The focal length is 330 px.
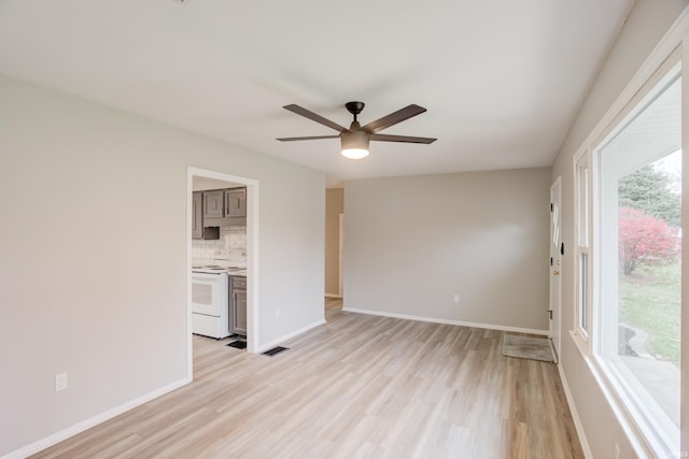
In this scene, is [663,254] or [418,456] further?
[418,456]

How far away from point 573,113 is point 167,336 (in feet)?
12.9

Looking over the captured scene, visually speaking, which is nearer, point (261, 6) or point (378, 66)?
point (261, 6)

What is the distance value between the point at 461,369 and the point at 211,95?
353 centimetres

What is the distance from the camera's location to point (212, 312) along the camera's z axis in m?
4.55

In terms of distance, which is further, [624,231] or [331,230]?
[331,230]

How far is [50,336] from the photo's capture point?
228 cm

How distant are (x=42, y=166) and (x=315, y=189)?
338 centimetres

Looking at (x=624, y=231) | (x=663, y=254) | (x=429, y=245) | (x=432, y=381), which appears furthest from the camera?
(x=429, y=245)

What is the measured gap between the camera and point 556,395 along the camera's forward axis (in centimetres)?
301

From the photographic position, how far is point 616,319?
6.54ft

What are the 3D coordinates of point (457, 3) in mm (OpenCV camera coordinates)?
(473, -950, 1400)

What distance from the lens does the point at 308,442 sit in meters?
2.33

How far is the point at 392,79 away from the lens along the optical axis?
6.87 ft

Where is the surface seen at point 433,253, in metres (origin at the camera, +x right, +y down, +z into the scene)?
(1.48, 0.39, 5.55)

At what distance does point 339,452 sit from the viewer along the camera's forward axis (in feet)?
7.30

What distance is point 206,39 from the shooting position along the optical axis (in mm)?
1684

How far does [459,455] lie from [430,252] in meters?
3.61

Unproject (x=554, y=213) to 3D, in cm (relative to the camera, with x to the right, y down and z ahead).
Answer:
(269, -21, 426)

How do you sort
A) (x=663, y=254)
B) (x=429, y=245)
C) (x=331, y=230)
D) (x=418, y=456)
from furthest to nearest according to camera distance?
(x=331, y=230), (x=429, y=245), (x=418, y=456), (x=663, y=254)

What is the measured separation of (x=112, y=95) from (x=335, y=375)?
3.10 m

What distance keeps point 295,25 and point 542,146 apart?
3.21 m

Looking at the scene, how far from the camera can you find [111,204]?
2.61 m
